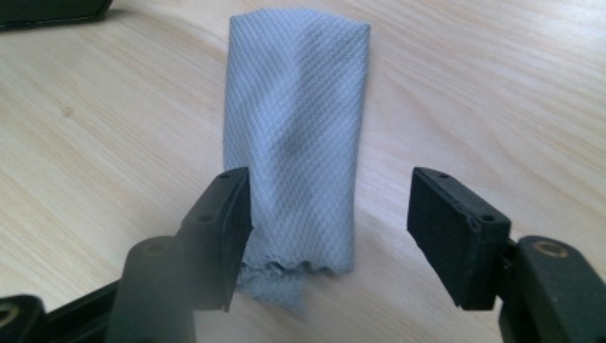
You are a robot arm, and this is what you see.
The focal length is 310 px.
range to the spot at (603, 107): 15.2cm
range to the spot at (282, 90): 14.5cm
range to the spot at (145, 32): 17.9cm
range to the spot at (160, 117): 16.3cm
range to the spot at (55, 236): 14.8cm
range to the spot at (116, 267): 14.2cm
